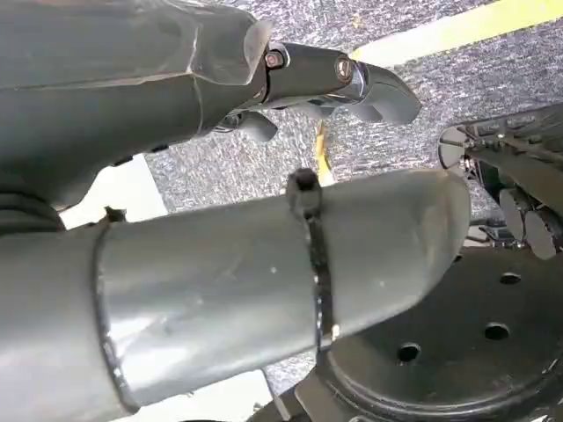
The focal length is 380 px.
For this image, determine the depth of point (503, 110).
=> ~0.487 metres
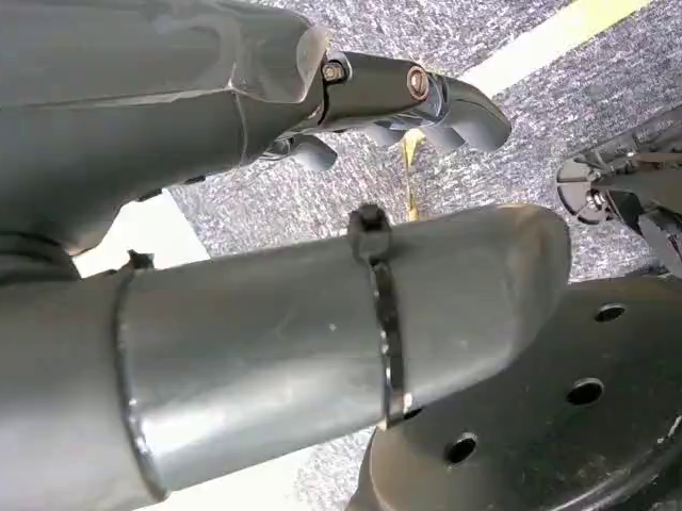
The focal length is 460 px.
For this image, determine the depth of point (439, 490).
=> ~0.095 metres
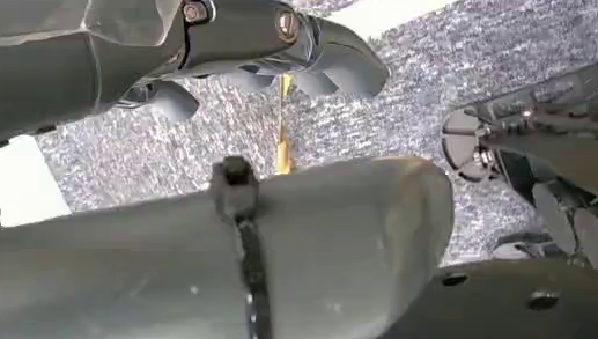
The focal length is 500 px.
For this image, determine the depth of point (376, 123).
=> ~0.618 metres
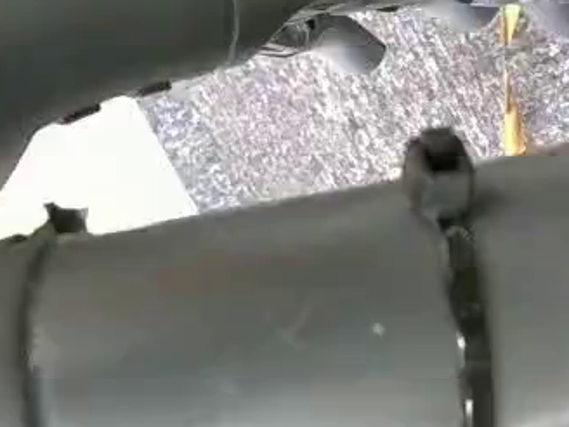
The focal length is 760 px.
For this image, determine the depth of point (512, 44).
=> ~0.628 metres
